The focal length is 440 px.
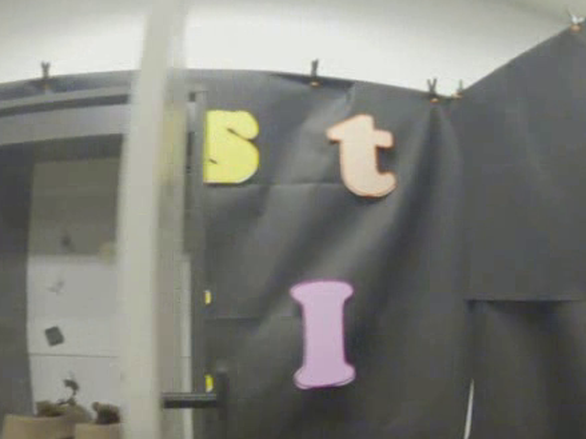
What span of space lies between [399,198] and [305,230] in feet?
1.07

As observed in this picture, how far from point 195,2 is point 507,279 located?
4.908 feet

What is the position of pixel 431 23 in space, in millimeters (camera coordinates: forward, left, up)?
(1631, -593, 997)

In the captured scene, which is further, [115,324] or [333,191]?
[333,191]

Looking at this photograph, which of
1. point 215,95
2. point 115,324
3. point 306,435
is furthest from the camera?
point 215,95

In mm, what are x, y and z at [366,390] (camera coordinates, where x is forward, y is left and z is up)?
(1131, -217, -539)

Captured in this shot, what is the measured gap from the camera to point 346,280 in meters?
1.21

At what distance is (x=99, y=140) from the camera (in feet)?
2.01

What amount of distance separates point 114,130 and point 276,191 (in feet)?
2.25

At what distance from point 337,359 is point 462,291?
460 mm

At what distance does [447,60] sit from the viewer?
5.132 feet

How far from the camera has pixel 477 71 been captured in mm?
1576

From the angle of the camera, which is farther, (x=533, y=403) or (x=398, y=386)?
(x=398, y=386)

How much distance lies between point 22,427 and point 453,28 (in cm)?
208.2

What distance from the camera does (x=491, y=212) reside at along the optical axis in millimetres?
1194

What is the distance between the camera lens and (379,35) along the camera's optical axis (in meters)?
1.55

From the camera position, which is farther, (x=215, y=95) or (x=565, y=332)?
(x=215, y=95)

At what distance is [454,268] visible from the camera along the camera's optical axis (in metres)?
1.27

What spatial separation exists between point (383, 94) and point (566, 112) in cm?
65.7

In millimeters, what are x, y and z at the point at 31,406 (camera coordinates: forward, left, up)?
(674, 519, -397)

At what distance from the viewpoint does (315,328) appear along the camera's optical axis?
3.784 ft

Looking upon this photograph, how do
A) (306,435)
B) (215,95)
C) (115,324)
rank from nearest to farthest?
(115,324) → (306,435) → (215,95)

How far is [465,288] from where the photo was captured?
4.135ft
